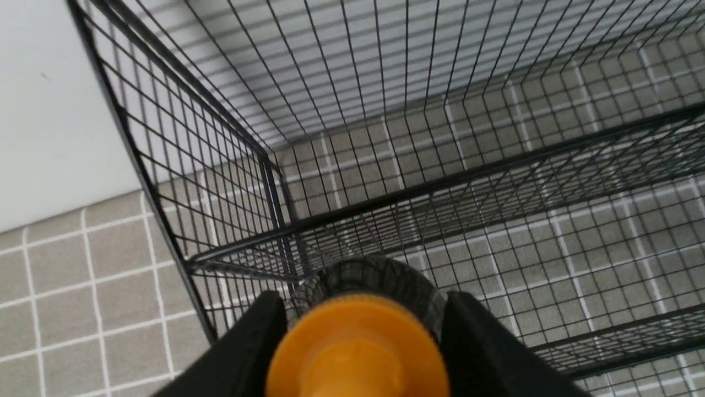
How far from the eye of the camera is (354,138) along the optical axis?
0.37 meters

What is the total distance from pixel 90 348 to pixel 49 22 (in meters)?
0.26

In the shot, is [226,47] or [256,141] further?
[256,141]

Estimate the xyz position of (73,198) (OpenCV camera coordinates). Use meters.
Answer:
(-0.205, -0.004, 0.364)

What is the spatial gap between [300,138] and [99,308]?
194mm

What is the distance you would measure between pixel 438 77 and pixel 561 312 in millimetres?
174

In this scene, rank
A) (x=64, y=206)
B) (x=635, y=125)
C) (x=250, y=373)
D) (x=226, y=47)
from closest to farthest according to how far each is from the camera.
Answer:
(x=250, y=373), (x=635, y=125), (x=226, y=47), (x=64, y=206)

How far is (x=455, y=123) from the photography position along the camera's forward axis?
0.36 meters

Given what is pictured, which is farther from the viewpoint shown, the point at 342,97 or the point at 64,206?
the point at 64,206

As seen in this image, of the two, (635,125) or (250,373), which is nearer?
(250,373)

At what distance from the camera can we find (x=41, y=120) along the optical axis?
0.834ft

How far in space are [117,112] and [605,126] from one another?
12.41 inches

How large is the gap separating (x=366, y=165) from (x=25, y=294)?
275 millimetres

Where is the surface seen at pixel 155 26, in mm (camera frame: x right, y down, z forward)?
(-80, -72, 201)

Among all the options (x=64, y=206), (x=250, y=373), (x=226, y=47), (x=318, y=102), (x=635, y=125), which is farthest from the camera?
(x=64, y=206)

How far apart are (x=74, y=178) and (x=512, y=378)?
1.089ft

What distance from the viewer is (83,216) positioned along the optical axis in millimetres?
383

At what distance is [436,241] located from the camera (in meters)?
0.34

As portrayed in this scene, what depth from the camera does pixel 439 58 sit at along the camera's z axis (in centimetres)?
30.2

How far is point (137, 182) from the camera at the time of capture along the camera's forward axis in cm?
36.7

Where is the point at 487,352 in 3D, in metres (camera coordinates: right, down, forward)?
(0.023, 0.026, 0.087)

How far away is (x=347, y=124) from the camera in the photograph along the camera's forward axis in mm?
356

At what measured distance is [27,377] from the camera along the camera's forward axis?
1.195 ft
